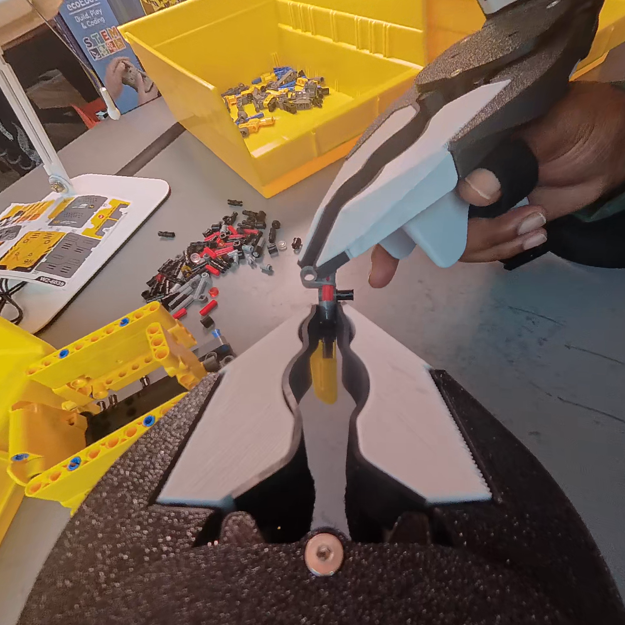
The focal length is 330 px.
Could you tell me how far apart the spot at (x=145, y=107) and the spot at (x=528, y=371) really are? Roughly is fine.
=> 64 centimeters
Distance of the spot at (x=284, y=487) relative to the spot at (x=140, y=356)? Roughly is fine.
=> 17 centimeters
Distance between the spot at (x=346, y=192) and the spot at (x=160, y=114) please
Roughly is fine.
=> 51 centimeters
